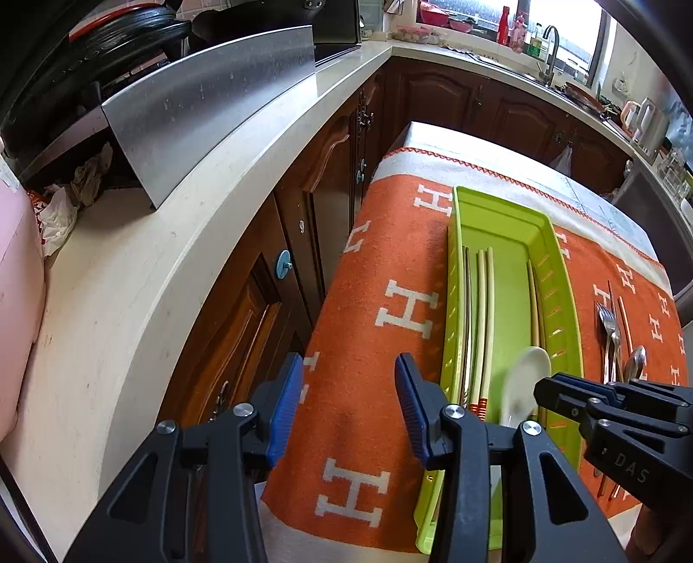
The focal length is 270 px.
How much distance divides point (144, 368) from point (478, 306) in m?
0.247

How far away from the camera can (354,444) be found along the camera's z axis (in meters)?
0.162

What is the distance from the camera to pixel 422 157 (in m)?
0.331

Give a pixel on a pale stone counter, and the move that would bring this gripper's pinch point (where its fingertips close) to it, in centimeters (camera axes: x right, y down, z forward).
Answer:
(173,260), offset (-9.3, -5.3, -0.8)

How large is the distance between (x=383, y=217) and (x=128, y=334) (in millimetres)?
248

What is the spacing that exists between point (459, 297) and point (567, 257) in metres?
0.218

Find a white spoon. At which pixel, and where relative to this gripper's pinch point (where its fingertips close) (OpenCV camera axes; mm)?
(526, 377), offset (141, 30, 33)

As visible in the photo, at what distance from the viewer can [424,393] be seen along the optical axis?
8.9cm

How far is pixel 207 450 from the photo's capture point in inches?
2.54

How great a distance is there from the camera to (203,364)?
0.205m

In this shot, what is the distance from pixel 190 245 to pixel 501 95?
3.387 feet

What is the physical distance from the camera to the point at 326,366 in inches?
7.87

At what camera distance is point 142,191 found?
160 millimetres

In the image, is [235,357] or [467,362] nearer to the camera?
[467,362]

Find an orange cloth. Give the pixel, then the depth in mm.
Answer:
[368, 269], 236 mm

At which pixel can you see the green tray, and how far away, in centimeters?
(563, 303), 17.6 centimeters

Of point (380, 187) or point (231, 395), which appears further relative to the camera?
point (380, 187)

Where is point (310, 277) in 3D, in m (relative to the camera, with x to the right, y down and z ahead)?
(-0.058, -0.028, 0.445)

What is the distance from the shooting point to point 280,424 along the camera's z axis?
79 mm

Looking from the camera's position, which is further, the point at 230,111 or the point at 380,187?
the point at 380,187

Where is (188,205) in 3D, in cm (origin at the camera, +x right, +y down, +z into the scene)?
(-10.2, -5.7, 14.5)
